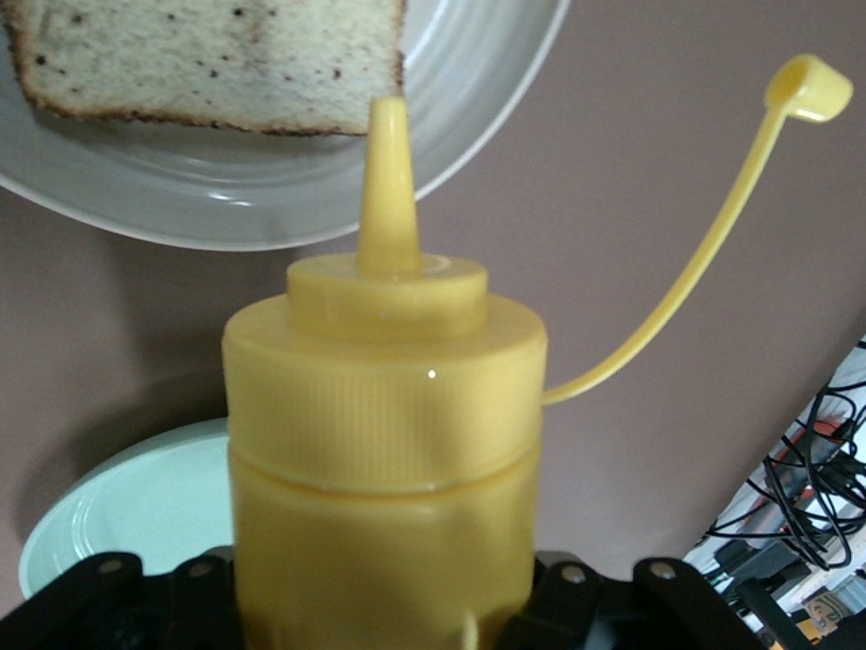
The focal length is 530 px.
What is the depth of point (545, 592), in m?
0.10
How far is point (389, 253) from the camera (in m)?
0.09
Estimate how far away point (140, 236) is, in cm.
16.1
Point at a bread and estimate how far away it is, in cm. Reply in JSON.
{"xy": [204, 61], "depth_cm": 14.8}
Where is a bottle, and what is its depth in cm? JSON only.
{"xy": [386, 408], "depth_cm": 7.3}
